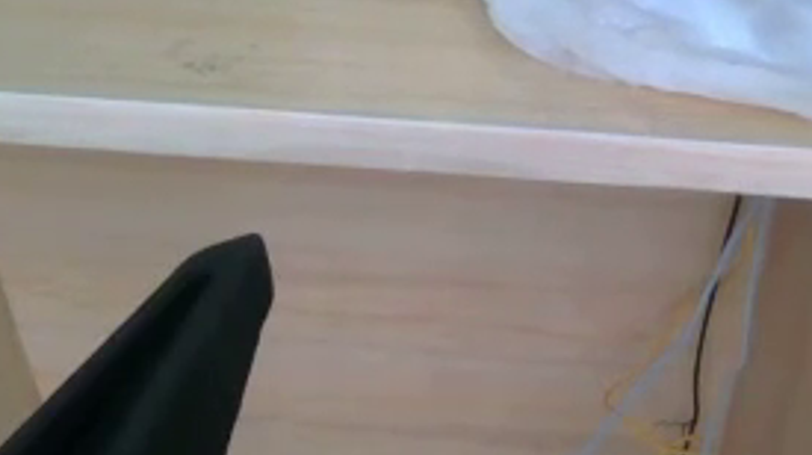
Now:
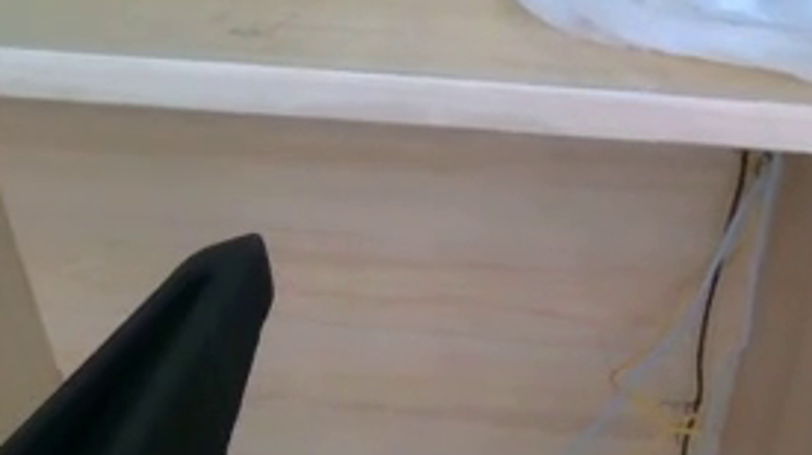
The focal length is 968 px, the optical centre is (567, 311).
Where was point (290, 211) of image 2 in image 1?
[277, 230]
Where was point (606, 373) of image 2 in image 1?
[601, 393]
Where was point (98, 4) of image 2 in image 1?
[45, 36]
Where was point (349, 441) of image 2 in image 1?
out of view
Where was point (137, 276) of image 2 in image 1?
[118, 294]
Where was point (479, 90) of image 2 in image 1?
[453, 133]
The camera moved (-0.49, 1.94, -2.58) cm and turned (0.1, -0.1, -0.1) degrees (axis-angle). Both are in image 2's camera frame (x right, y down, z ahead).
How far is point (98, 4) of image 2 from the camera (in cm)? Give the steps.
Match in image 1: (45, 36)
Lens distortion: small
Without the rotation = (45, 36) rotated by (-0.1, 0.1, 0.1) degrees = (48, 37)
Shift in x = 48 - 98 = -50 px
Pixels from centre = 48 - 567 = -519 px
Depth = (focal length · move right - pixels from centre · move ahead) / shift = (968 · (-0.49) - (-519) · (-2.58)) / (-50) = (-474.32 - 1339.02) / (-50) = -1813.34 / (-50) = 36.3 cm
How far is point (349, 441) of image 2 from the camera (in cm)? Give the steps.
Match in image 1: out of view, so can't triangulate
Depth ≈ 110.8 cm
